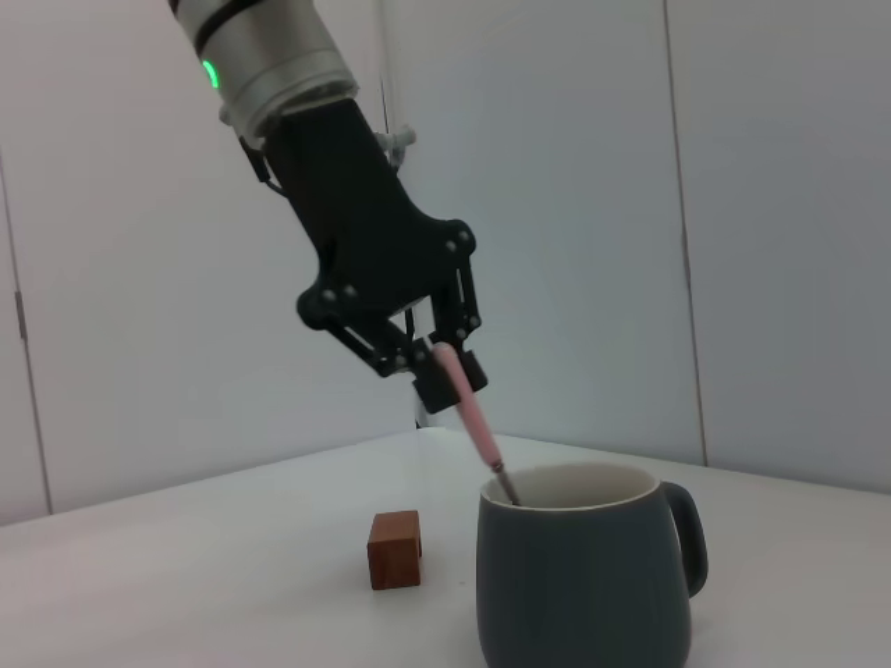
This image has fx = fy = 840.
Operator: To move the cup at (x=592, y=569) onto the spot of the block at (x=394, y=542) by the shortest path, which way does it go in the image, right or left?
Robot: left
Operator: If someone named the wrong side of the block at (x=394, y=542) for the cup at (x=592, y=569) from the camera's view, which side would a correction say: left or right?
Robot: right
